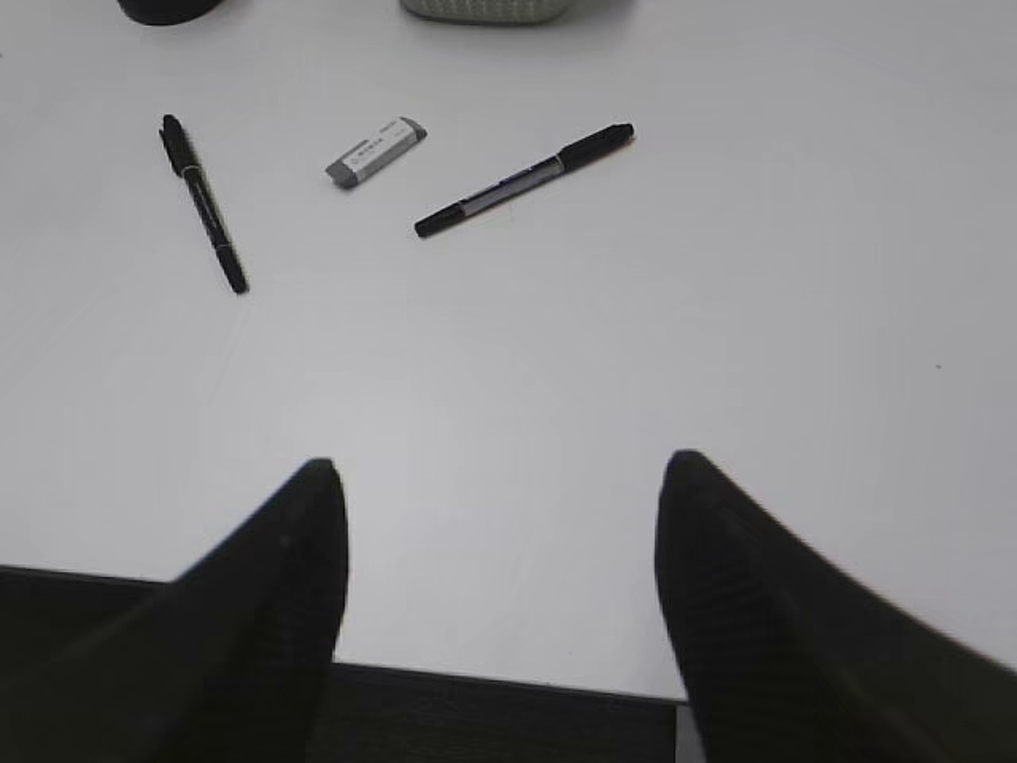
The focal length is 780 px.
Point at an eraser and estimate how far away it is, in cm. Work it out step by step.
Position in the image: (375, 151)
Opposite edges: (334, 180), (417, 124)
Apparent size = √((417 - 334)² + (180 - 124)²) = 100 px
True size ≈ 5.9 cm
Depth = focal length · true size / apparent size = 780 · 5.9 / 100 = 46.0 cm
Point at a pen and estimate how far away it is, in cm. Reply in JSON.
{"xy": [185, 166], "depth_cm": 44.7}
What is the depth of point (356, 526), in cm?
34.3
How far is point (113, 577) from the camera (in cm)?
34.0
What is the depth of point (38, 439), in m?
0.374
